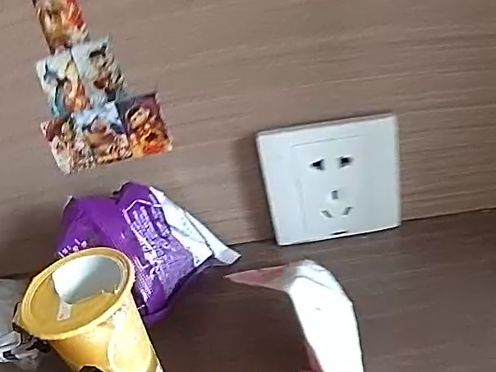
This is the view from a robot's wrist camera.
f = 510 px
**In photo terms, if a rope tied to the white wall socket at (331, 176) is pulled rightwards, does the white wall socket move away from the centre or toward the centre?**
away from the centre

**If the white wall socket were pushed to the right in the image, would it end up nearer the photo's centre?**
no

